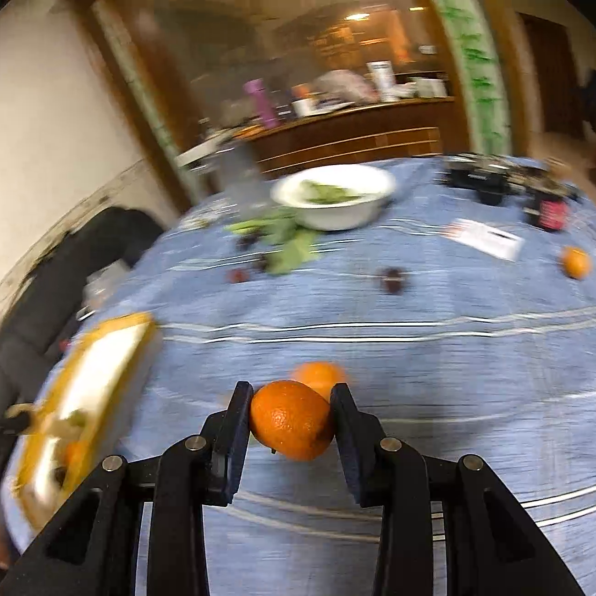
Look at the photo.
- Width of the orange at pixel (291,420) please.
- 3.4 cm
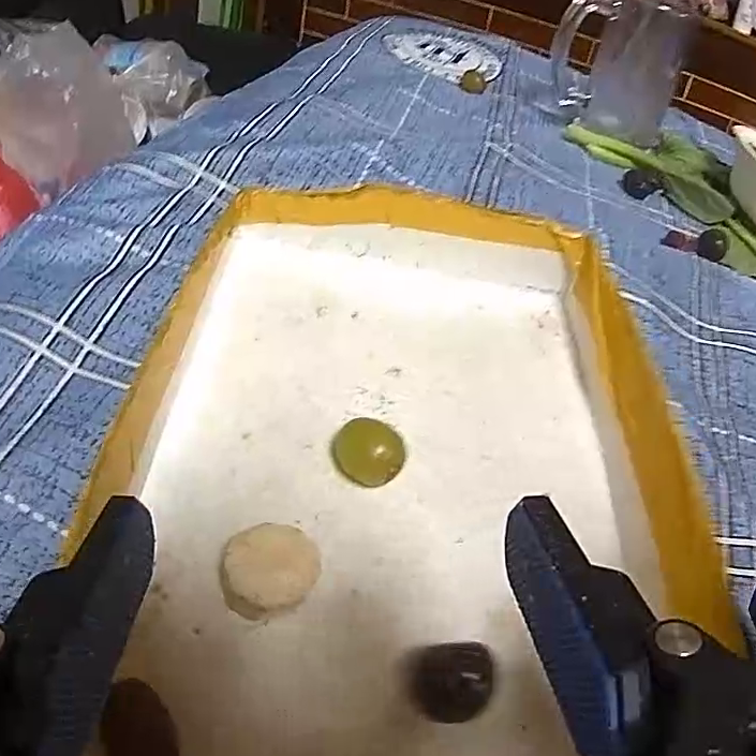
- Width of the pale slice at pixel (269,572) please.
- 3.2 cm
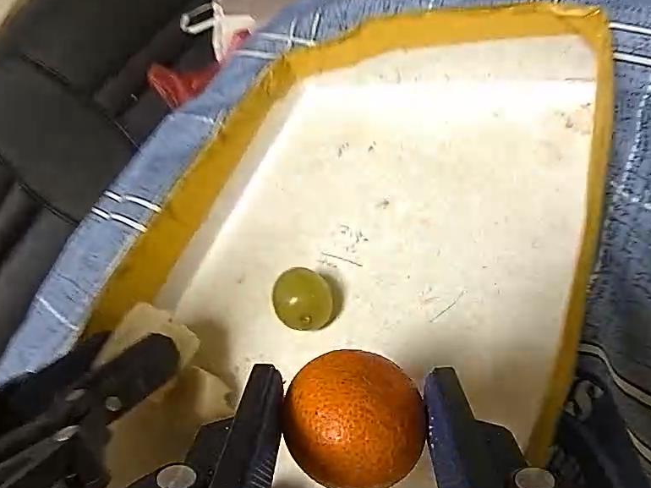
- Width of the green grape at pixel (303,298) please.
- 2.7 cm
